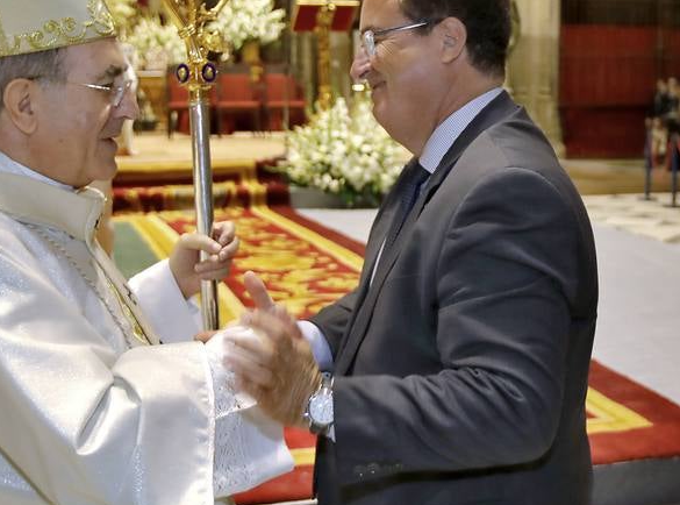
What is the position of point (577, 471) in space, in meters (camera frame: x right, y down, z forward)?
(0.36, 0.34, 1.67)

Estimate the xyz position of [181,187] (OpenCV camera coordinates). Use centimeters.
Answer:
(-125, -51, 830)

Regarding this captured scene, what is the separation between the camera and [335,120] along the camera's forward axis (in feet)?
27.1

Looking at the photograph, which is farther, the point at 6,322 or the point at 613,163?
the point at 613,163

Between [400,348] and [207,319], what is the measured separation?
0.60 m

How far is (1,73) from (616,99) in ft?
51.4

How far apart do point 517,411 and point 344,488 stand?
328 mm

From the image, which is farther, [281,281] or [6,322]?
[281,281]

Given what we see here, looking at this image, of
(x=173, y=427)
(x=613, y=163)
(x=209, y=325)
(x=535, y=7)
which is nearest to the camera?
(x=173, y=427)

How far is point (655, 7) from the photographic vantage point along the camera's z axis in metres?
16.5

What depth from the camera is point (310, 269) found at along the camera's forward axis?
5.83 meters

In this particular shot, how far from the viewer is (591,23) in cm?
1615

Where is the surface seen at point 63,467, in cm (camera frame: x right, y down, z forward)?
(-33, 25, 123)

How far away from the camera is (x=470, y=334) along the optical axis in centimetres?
143

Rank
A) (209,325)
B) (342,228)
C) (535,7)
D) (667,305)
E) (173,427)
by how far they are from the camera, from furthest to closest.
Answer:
(535,7)
(342,228)
(667,305)
(209,325)
(173,427)

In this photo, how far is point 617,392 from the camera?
3866 millimetres

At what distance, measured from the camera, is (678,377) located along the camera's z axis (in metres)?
4.09

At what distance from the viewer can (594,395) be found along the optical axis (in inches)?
152

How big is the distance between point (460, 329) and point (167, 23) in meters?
12.4

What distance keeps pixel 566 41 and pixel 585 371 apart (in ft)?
48.9

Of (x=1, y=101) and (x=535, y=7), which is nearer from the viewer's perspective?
(x=1, y=101)

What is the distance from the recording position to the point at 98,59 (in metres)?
1.46

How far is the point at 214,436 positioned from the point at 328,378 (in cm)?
22
